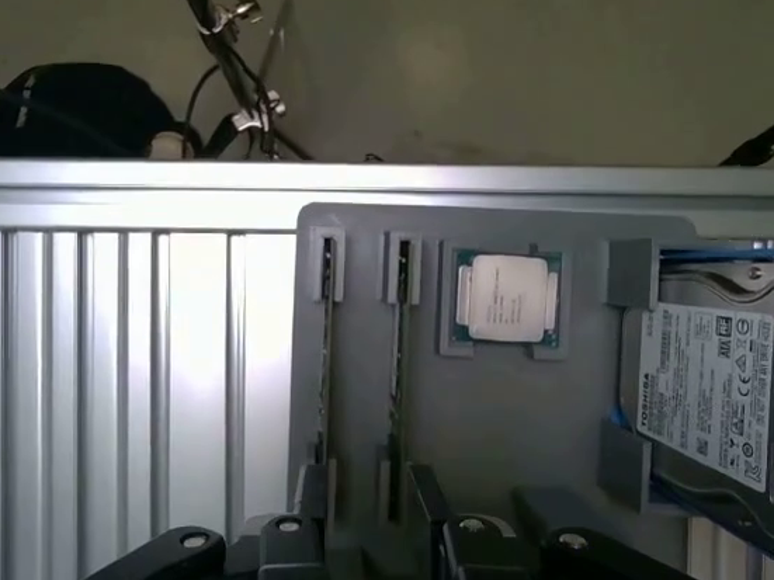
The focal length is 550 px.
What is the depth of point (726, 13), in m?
1.153
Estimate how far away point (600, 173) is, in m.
0.291
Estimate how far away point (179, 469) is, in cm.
29.2
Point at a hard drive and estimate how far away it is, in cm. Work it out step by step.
Pixel: (694, 386)
Edge pixels: (696, 263), (696, 510)
Span in the image = 510 - 263 = 247 px
Real span ≈ 10.1 cm
Distance from the camera = focal length × real span / span in the image = 550 × 10.1 / 247 = 22.5 cm
